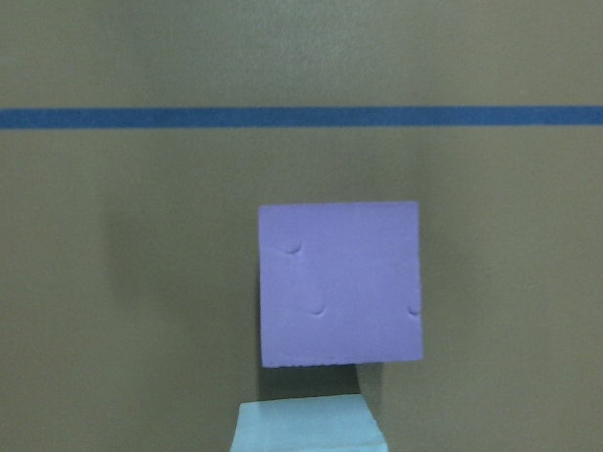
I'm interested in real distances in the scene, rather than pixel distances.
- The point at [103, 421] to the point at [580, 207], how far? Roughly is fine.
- 266mm.
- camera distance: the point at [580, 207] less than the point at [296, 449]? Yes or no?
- No.
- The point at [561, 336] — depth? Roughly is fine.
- 235mm.
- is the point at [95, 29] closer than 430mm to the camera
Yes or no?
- Yes.
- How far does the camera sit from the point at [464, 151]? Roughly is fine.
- 233mm.
